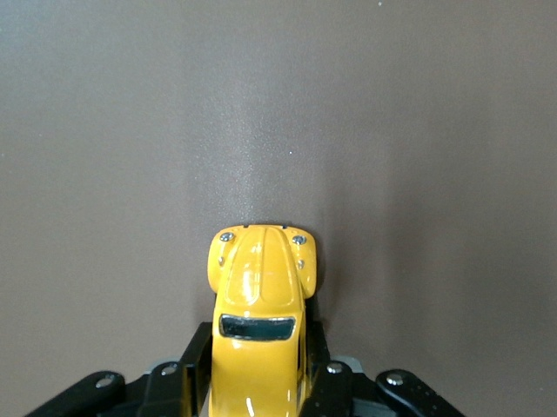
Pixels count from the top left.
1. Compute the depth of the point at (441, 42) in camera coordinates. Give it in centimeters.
14.4 centimeters
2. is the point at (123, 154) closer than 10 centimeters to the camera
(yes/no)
no
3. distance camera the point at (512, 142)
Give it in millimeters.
143 millimeters
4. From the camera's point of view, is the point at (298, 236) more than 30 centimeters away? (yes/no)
no
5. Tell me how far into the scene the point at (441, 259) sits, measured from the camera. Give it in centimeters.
14.9 centimeters
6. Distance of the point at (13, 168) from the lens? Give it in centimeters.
17.2 centimeters
